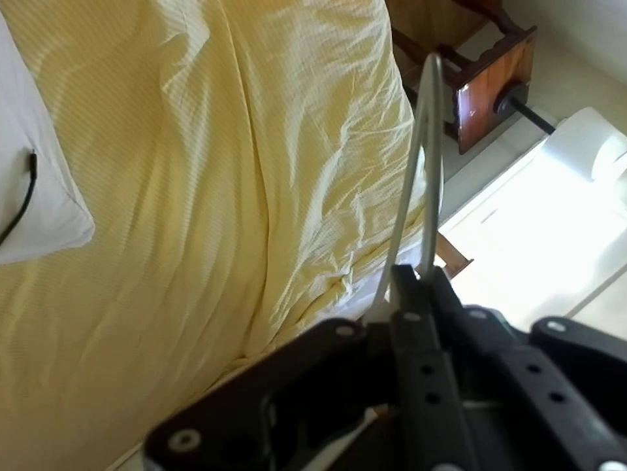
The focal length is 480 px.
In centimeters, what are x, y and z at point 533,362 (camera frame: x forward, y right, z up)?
(9.8, 4.6, -2.6)

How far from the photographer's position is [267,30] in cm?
72.5

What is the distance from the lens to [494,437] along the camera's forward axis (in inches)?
3.39

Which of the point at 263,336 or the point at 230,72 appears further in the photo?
the point at 263,336

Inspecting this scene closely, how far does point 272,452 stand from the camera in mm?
89

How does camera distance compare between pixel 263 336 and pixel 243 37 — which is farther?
pixel 263 336

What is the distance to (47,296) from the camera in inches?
35.15

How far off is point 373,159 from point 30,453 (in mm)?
1109

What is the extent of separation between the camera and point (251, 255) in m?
1.144

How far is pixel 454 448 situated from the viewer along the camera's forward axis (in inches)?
2.88

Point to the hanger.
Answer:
[433,163]

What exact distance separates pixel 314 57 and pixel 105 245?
501mm

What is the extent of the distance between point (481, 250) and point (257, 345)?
1152mm

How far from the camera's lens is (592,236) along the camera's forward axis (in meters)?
1.955

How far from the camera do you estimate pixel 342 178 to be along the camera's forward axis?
1.137 meters

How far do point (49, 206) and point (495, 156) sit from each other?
6.645 feet

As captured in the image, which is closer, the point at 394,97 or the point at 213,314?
the point at 394,97

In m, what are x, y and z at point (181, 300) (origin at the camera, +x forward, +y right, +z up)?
(1.134, -0.307, -0.152)
